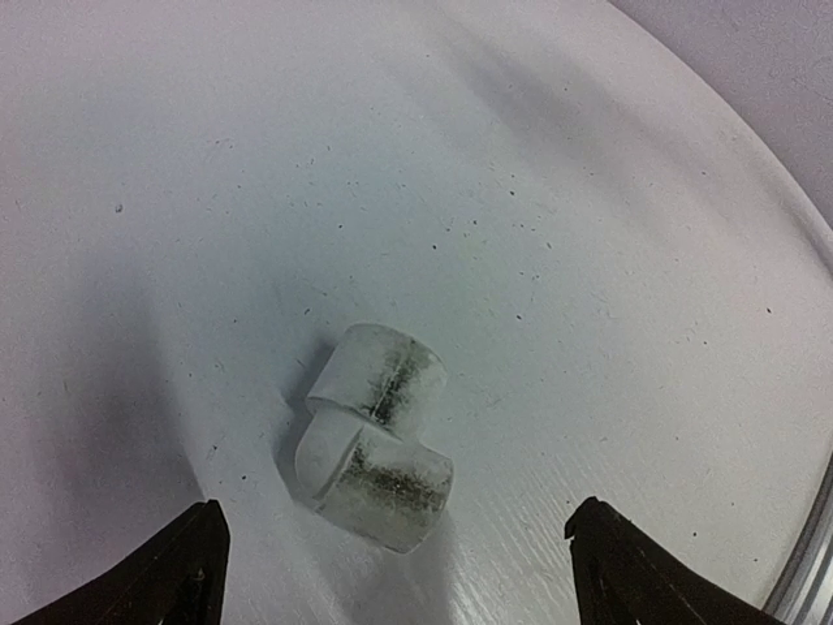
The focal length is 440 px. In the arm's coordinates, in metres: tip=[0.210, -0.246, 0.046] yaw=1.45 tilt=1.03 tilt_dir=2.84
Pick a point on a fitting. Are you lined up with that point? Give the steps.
Fitting: pixel (375, 436)
Spot straight below the gripper: (383, 532)
Error right in the image ≈ -0.004 m
Error up in the image ≈ 0.027 m
Image right, in the arm's axes = (cos(yaw), sin(yaw)) = (cos(1.45), sin(1.45)) = (0.121, 0.993)
Image up, in the arm's axes = (-sin(yaw), cos(yaw)) = (-0.993, 0.121)
Move = error right × image right + error up × image up = -0.004 × (0.121, 0.993) + 0.027 × (-0.993, 0.121) = (-0.027, -0.001) m
New position = tip + move = (0.210, -0.246) + (-0.027, -0.001) = (0.183, -0.247) m
Length of the move = √((-0.027)² + (-0.001)²) = 0.027 m
Lined up (within 0.02 m)? 0.027 ≥ 0.02, so no
